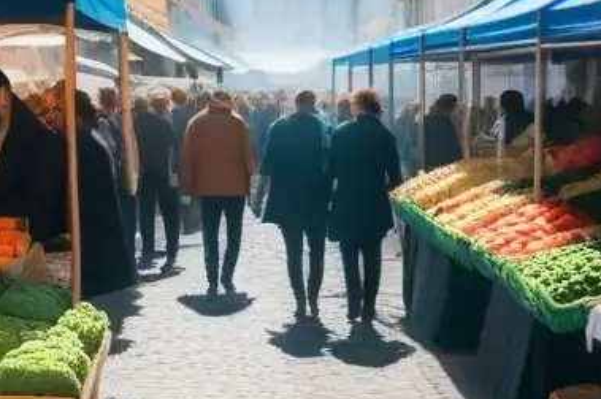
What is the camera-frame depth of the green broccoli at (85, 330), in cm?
712.5
